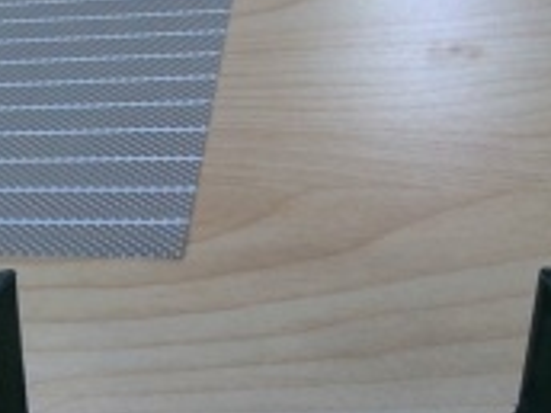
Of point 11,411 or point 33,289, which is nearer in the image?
point 11,411

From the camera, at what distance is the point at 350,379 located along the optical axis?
0.532ft

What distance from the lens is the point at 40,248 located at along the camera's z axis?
196mm

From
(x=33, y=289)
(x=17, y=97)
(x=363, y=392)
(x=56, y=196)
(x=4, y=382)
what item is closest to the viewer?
(x=4, y=382)

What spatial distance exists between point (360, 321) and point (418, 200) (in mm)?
42

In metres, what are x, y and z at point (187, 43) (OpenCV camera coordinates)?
(-0.032, -0.058, 0.252)

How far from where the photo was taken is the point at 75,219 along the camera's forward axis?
7.95 inches

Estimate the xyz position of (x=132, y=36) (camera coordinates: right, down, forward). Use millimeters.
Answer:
(-53, -62, 259)

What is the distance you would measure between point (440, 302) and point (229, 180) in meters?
0.071

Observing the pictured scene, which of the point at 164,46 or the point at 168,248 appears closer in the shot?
the point at 168,248

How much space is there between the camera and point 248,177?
0.207 meters

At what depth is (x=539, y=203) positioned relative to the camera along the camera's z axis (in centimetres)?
19.2

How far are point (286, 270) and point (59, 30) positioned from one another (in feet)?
0.475

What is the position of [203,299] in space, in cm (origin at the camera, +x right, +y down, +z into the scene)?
(-1.9, 2.4, 18.0)

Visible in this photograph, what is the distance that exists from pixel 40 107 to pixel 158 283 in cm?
9.1

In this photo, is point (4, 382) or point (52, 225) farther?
point (52, 225)

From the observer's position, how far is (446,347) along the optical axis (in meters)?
0.166

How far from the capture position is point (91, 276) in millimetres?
188

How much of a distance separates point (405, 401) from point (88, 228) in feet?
0.331

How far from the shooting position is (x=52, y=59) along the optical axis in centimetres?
25.4

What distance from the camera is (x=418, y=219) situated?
192mm

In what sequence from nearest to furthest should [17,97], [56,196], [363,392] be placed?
[363,392]
[56,196]
[17,97]

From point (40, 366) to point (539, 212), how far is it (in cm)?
13.6
